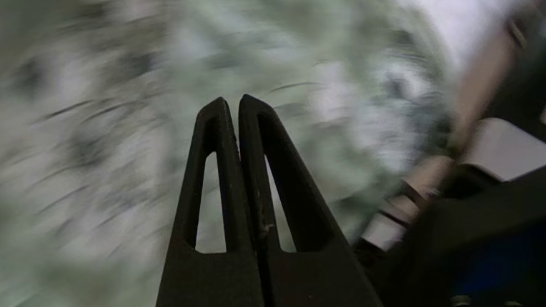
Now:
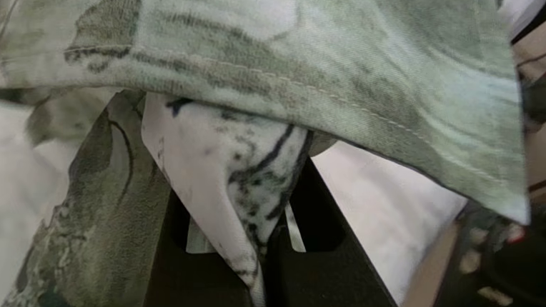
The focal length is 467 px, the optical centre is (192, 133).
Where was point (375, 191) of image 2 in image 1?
out of view
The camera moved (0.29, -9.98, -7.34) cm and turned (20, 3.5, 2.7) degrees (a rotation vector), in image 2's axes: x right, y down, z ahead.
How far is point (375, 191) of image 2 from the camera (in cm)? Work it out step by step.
In image 1: out of view, so can't triangulate
Estimated depth ≈ 54.2 cm
